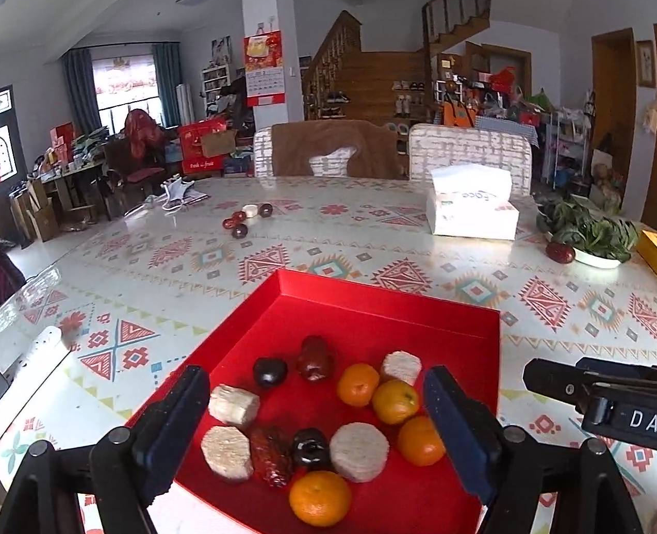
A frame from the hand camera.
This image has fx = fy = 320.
**Question:** How much extra depth does the spot at (116, 161) have over the red tray at (391, 301), in m? Answer in JSON.
**Answer:** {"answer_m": 2.48}

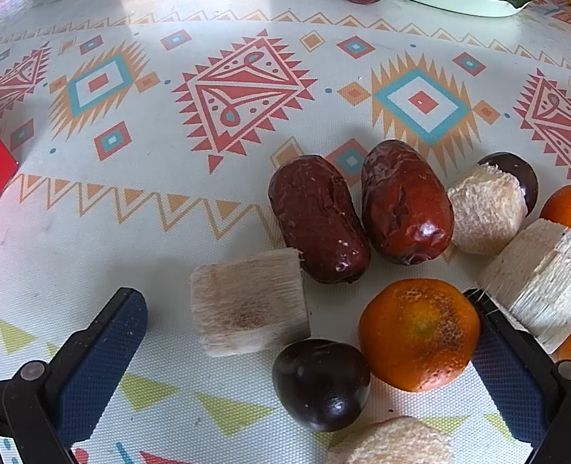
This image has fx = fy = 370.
**Question:** How much extra depth does the spot at (548, 166) have over the dark plum at (321, 383), in m? Answer in JSON.
**Answer:** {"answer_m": 0.06}

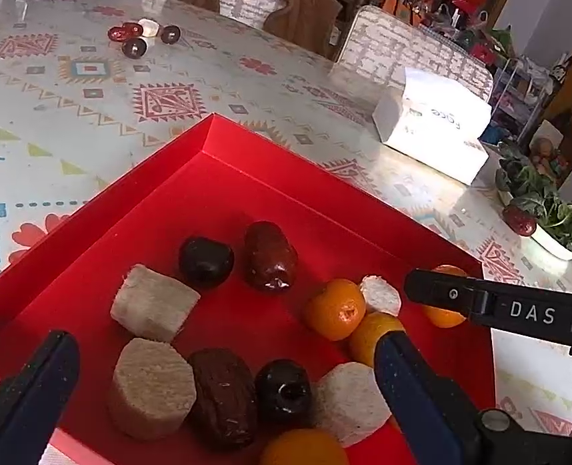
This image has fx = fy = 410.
**Question:** How much extra depth does the tissue box at (433, 129) have over the red tray at (210, 145), in m? Answer in JSON.
**Answer:** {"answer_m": 0.16}

